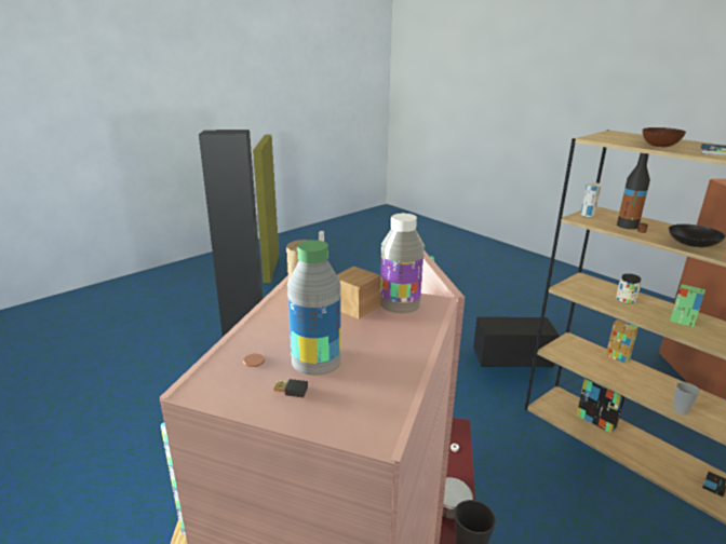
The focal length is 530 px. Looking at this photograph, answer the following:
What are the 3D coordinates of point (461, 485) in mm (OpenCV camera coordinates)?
(208, 454, 1144)

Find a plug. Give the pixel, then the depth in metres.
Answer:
(292, 388), 0.519 metres

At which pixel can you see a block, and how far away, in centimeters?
(359,291), 64.5 centimeters

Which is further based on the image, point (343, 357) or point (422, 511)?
point (422, 511)

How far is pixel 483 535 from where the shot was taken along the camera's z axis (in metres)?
0.974

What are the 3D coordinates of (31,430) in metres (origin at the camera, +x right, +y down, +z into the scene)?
(-1.558, 0.747, 2.375)

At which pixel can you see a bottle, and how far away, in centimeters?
(314, 311), 51.9 centimeters

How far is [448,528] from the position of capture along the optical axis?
1.086 meters

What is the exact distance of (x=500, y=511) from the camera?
81.39 inches

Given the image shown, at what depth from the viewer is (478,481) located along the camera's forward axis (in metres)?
2.194

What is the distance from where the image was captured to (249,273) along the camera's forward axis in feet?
7.562

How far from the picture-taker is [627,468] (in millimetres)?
2288

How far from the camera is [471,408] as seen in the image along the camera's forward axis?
2610mm

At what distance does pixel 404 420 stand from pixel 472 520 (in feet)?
2.226

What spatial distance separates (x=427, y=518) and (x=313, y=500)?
0.306 meters

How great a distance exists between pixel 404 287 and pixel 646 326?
1.741 m

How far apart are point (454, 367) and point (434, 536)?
347 mm

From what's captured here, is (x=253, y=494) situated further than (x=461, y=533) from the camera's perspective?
No

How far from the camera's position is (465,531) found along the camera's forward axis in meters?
0.980
